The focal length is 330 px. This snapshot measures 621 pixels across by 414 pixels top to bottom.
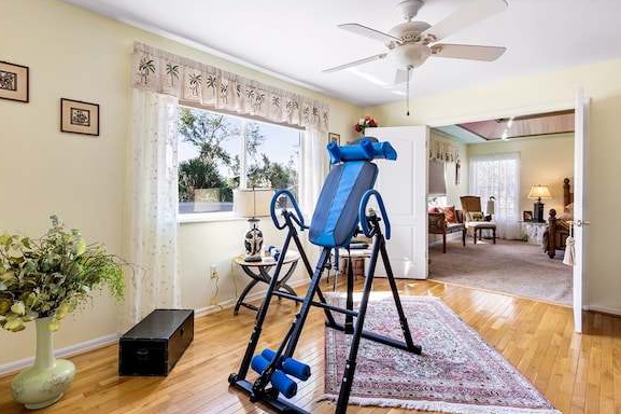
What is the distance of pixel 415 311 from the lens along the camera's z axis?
3300mm

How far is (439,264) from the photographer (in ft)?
18.1

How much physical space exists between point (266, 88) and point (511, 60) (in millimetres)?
2501

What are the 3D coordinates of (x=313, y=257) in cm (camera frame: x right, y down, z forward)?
(3, 66, 431)

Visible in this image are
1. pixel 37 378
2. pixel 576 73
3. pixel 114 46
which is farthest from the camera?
pixel 576 73

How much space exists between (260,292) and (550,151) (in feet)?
25.8

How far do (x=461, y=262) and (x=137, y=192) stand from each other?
16.8ft

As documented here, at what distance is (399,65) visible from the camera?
241 cm

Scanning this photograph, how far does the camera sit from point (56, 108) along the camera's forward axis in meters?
2.20

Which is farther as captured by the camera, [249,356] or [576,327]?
[576,327]

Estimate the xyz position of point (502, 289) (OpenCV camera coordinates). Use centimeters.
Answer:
(234, 101, 410)

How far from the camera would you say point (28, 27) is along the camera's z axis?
6.82 ft

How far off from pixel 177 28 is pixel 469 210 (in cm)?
758

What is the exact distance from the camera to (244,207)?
3039 millimetres

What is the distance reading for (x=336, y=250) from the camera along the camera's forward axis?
2520 mm

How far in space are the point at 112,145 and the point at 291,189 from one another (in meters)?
2.14

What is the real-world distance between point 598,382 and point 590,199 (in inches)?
80.9

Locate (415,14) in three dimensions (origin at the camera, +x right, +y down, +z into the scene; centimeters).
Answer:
(74, -136, 235)

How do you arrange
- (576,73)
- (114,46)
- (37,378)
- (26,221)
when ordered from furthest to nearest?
(576,73) → (114,46) → (26,221) → (37,378)

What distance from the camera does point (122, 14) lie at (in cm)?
240

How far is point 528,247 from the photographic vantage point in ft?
23.5

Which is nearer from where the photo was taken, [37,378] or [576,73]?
[37,378]
